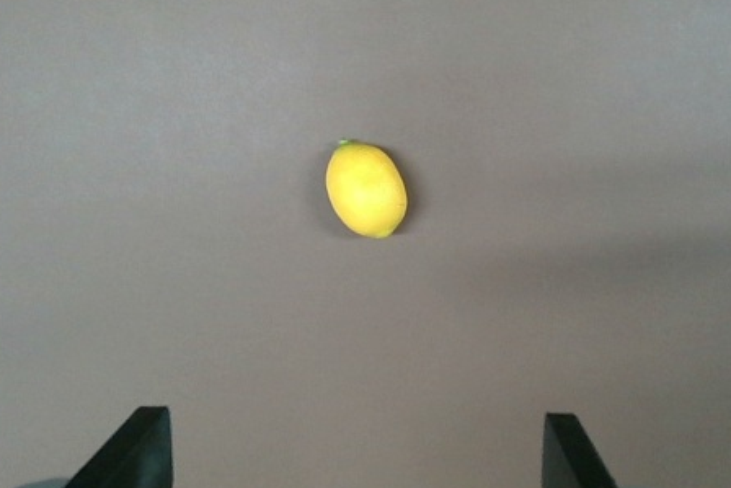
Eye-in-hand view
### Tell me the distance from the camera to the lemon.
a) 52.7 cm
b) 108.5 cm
a

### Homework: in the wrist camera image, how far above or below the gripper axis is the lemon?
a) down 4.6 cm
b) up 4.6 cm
b

